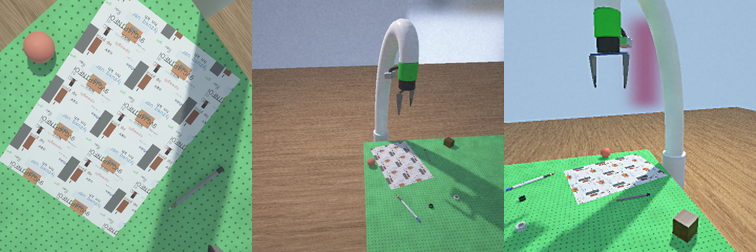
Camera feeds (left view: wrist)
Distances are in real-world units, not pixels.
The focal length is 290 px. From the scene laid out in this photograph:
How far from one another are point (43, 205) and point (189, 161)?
22.8 centimetres

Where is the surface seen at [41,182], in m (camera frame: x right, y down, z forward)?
(-0.126, 0.084, 0.433)

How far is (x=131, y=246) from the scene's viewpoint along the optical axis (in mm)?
452

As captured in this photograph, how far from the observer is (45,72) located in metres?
0.403

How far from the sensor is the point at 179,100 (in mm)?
409

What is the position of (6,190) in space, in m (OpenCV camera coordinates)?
(-0.180, 0.097, 0.436)

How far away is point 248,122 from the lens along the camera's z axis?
414mm

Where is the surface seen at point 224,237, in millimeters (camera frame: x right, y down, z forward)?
(151, 170, 448)

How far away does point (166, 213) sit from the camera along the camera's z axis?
441mm

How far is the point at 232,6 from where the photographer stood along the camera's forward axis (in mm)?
1106

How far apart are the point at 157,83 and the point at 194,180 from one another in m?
0.152

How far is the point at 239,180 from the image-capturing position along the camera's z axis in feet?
1.412

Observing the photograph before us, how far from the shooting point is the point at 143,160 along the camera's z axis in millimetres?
425

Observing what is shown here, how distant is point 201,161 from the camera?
42.5cm
